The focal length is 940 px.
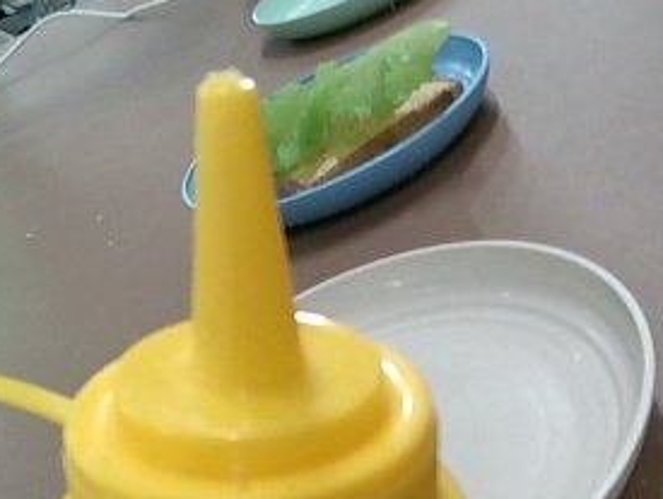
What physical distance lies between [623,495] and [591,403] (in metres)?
0.04

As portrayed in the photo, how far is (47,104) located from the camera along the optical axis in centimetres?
110.7

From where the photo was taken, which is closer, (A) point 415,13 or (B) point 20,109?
(A) point 415,13

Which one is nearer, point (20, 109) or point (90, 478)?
point (90, 478)

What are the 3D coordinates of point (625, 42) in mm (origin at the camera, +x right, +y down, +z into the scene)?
(167, -116, 536)

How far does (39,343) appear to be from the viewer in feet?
1.79

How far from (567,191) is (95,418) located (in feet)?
1.18

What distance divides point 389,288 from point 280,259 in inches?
11.58

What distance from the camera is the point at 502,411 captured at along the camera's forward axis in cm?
30.8

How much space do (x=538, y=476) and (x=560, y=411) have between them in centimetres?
2.7

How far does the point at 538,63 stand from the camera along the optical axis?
56.7 cm

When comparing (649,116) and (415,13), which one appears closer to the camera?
(649,116)

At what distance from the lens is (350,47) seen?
774 millimetres

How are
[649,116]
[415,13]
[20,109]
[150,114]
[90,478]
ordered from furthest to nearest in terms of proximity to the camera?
[20,109]
[150,114]
[415,13]
[649,116]
[90,478]

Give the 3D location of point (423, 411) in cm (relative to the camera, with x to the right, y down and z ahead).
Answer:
(0.9, 1.6, 9.3)

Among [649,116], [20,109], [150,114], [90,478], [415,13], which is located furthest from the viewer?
[20,109]

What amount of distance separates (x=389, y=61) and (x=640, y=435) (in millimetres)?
316

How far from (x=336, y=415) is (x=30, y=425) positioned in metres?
0.41

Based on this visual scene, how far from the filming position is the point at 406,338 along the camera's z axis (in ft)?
1.20

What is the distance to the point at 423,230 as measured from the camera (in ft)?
1.50

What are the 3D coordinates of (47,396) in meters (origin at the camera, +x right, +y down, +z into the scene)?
(-0.141, 0.074, 0.466)

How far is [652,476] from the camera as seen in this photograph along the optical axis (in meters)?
0.26

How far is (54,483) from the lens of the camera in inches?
16.08
